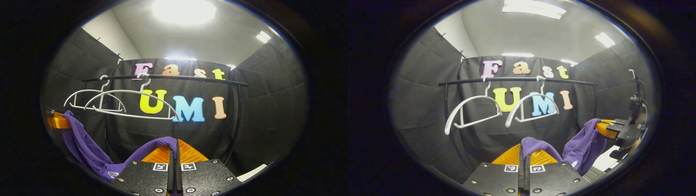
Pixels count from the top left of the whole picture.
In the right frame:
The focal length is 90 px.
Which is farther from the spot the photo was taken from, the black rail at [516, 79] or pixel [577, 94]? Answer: Pixel [577, 94].
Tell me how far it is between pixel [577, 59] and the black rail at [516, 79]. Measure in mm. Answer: Approx. 3556 millimeters.
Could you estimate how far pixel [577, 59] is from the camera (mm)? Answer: Approx. 2581 millimeters.
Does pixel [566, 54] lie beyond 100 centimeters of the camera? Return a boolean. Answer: True
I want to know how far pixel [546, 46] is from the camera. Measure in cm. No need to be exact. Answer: Approx. 204 centimeters.
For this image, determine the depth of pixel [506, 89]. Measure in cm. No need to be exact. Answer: Approx. 102 centimeters.
